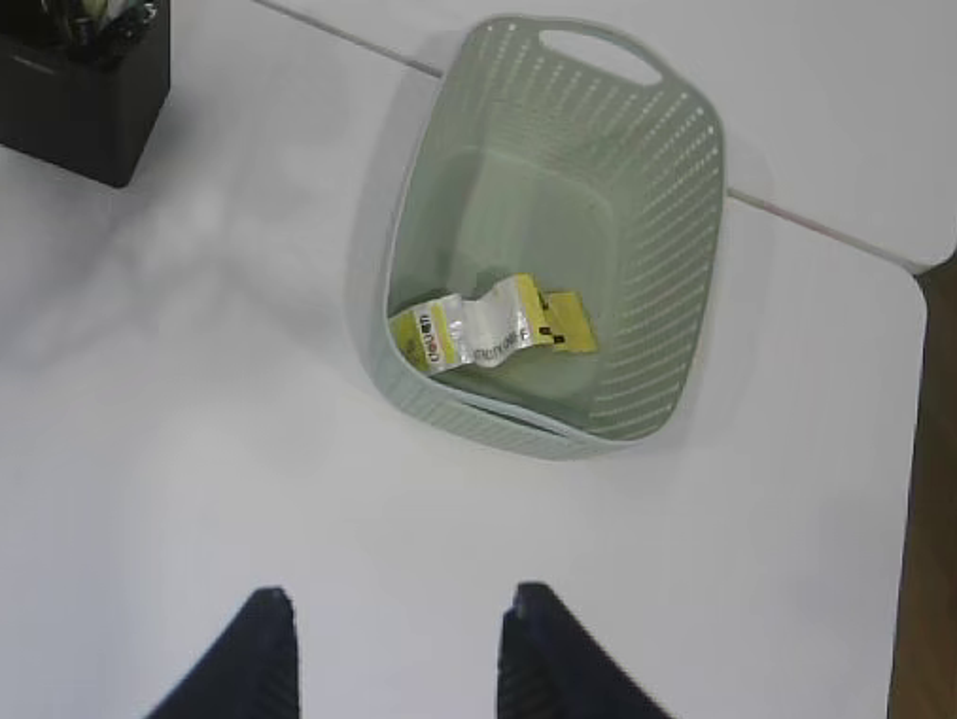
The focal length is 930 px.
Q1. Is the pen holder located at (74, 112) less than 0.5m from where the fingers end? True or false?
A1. True

